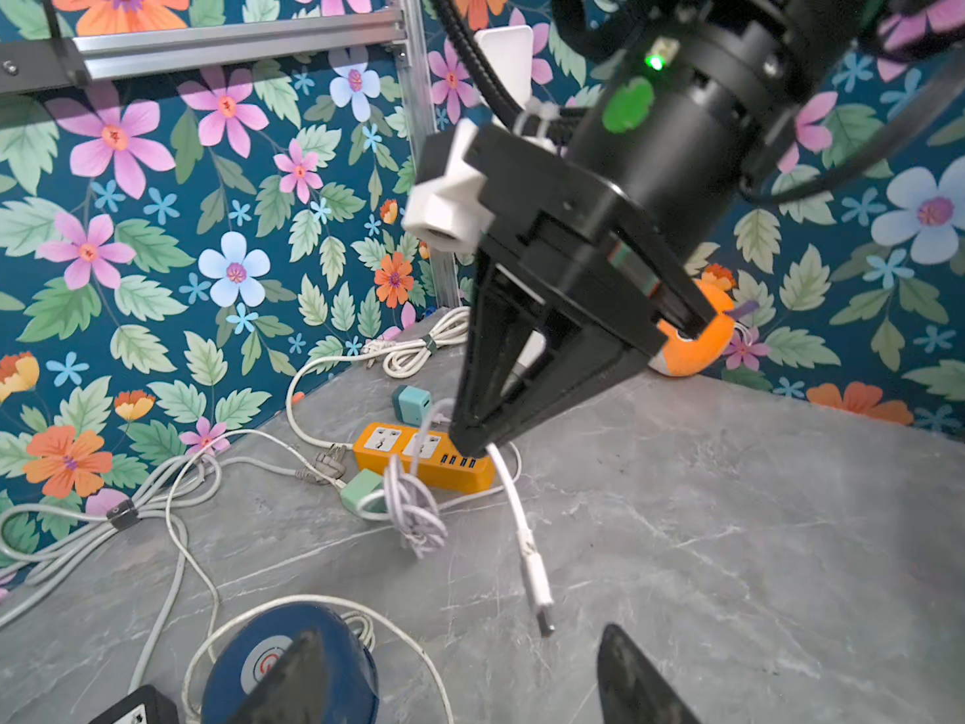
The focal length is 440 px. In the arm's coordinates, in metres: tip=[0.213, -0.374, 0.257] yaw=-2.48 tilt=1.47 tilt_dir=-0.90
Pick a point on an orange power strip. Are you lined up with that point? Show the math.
Orange power strip: pixel (425, 454)
Where the gripper would land if lowered straight down: below the image
Gap right in the image: about -0.074 m
Gap up in the image: about 0.310 m
Image right, in the arm's axes = (cos(yaw), sin(yaw)) = (cos(-2.48), sin(-2.48)) = (-0.789, -0.614)
Image up, in the arm's axes = (-sin(yaw), cos(yaw)) = (0.614, -0.789)
Move = gap right * image right + gap up * image up = -0.074 * (-0.789, -0.614) + 0.310 * (0.614, -0.789) = (0.249, -0.199) m
Goal = tip + move = (0.213, -0.374) + (0.249, -0.199) = (0.462, -0.573) m
Length of the move = sqrt(0.249^2 + (-0.199)^2) = 0.319 m
Lined up (within 0.02 m)? 0.319 >= 0.02, so no
